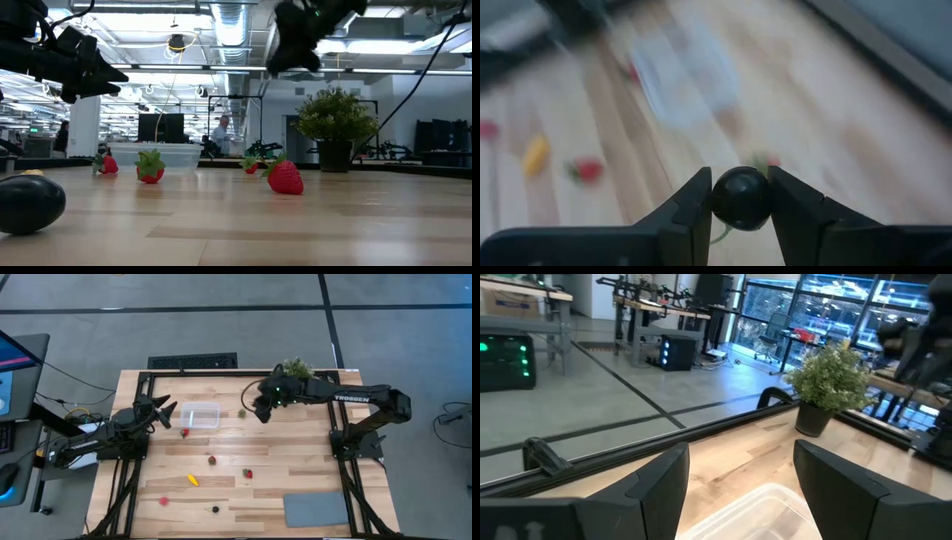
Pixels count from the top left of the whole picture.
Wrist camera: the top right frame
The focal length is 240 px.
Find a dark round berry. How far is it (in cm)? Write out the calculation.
Position in the image: (741, 198)
Edges: (741, 166), (741, 230)
Size in pixels = 230 - 166 = 64 px
Physical size ≈ 2.5 cm
Distance from the camera = focal length * physical size / size in pixels = 240 * 2.5 / 64 = 9.4 cm
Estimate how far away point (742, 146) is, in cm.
32.8
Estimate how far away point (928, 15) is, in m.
0.366
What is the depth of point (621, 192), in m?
0.332
